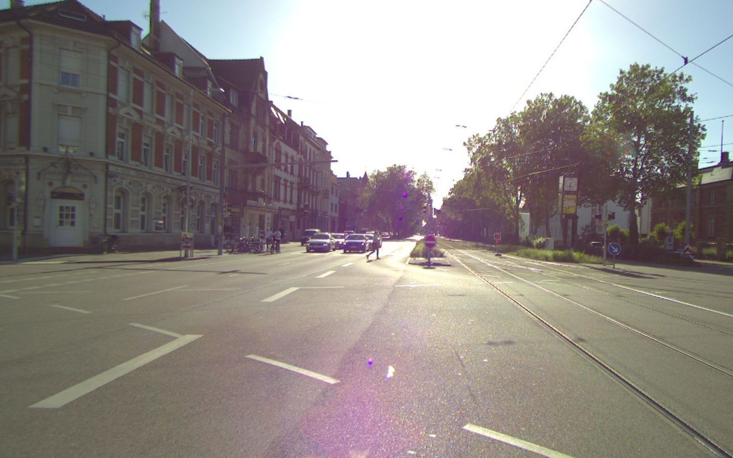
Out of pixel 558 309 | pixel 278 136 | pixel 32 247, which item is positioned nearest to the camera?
pixel 558 309

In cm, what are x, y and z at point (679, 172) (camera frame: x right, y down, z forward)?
(2729, -473, 4123)

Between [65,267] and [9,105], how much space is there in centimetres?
1322

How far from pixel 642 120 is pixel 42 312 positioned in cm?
4334

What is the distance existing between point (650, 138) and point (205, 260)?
3953cm

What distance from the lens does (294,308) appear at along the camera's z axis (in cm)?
900

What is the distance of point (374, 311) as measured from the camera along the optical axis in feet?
29.1

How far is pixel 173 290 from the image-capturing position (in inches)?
452

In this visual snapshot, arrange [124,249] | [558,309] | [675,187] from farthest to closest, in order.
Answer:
1. [675,187]
2. [124,249]
3. [558,309]

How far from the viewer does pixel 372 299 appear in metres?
10.4

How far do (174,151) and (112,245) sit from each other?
361 inches

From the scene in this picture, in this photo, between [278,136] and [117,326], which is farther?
[278,136]

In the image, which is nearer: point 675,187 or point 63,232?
point 63,232

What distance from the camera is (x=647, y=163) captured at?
4827 cm

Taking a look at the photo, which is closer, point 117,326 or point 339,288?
point 117,326

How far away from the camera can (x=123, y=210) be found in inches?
1155

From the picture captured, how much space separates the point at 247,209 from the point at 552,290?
37739mm

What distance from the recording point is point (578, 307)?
1006cm

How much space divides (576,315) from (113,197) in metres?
26.4

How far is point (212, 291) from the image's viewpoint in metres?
11.3

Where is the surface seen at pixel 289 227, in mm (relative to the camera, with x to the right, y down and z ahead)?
(-9877, -189, 63785)

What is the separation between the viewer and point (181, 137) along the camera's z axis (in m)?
35.4

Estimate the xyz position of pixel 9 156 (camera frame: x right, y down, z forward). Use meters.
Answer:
(-18.10, -3.53, 25.95)
